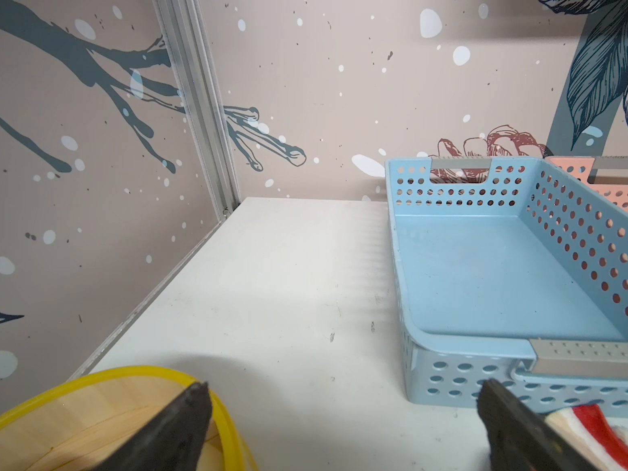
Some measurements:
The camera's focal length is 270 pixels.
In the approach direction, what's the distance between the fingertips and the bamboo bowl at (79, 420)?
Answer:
3.5 cm
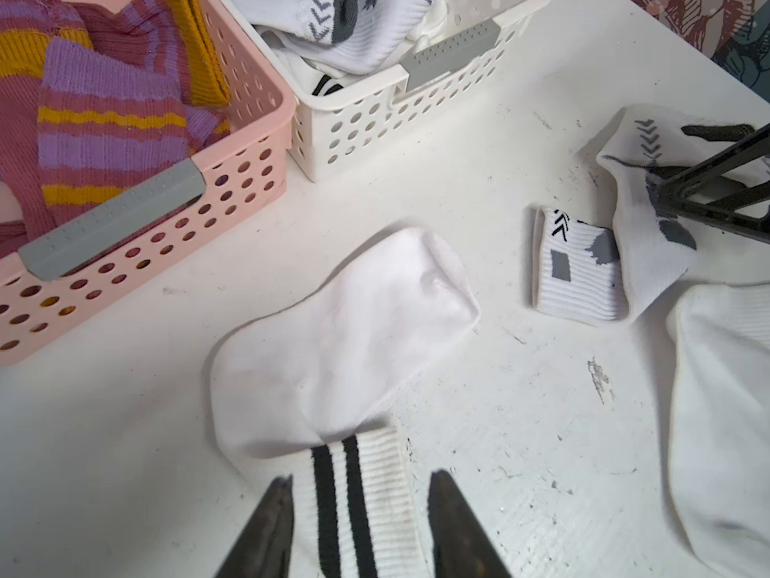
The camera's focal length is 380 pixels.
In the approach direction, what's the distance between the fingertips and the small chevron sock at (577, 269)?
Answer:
17.9 cm
